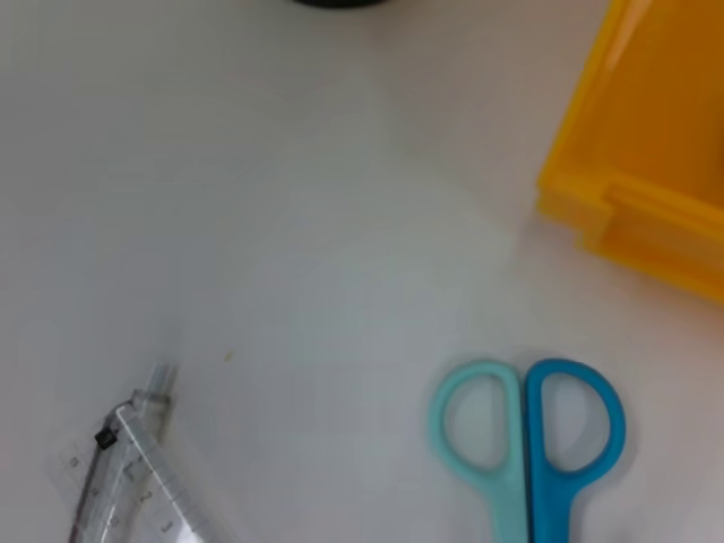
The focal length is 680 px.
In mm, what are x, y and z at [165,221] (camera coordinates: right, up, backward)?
(-65, 17, -219)

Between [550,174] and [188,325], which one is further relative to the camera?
[188,325]

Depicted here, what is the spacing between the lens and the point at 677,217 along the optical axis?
0.15m

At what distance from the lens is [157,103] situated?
229mm

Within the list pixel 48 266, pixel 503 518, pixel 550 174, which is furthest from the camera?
pixel 48 266

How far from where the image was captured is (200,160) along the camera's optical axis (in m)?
0.22

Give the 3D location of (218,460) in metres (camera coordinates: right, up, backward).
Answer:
(-0.044, -0.055, -0.201)

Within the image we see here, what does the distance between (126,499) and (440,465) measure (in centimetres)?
9.0

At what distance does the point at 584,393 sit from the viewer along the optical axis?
0.20 metres

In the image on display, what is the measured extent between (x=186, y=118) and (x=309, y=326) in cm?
8.1

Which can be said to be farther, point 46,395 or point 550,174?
point 46,395

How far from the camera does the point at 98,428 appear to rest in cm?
20.6

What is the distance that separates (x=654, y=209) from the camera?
0.15 meters

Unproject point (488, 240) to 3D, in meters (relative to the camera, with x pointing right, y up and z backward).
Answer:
(0.036, 0.010, -0.210)

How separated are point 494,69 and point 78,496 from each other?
0.596ft

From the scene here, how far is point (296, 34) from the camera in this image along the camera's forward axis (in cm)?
23.0

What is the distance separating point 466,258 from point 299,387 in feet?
0.21

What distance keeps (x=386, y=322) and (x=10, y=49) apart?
161mm

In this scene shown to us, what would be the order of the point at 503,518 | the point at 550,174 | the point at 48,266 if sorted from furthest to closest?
the point at 48,266, the point at 503,518, the point at 550,174

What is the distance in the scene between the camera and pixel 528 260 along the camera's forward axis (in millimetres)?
207

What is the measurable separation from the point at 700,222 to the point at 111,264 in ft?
0.55

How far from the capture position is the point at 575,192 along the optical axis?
0.15 metres
